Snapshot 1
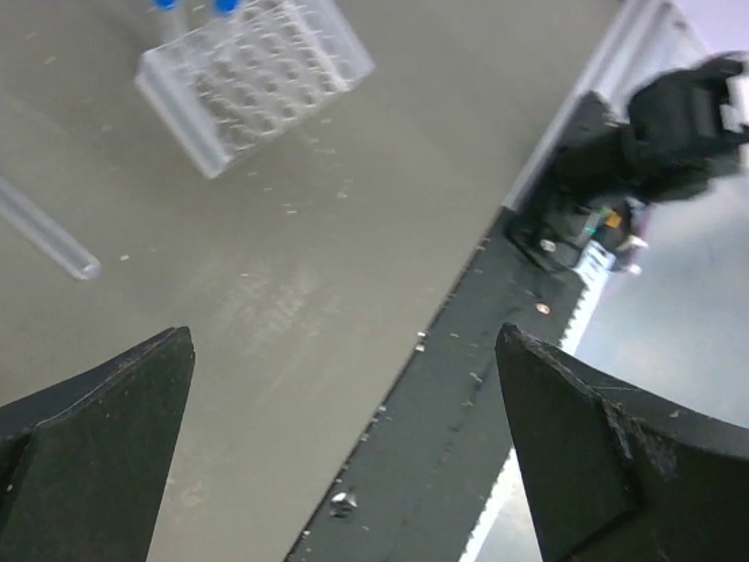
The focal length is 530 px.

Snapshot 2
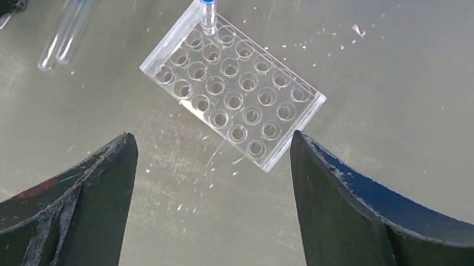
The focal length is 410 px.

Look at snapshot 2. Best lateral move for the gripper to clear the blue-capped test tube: right.
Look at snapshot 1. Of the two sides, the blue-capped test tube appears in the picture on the left.
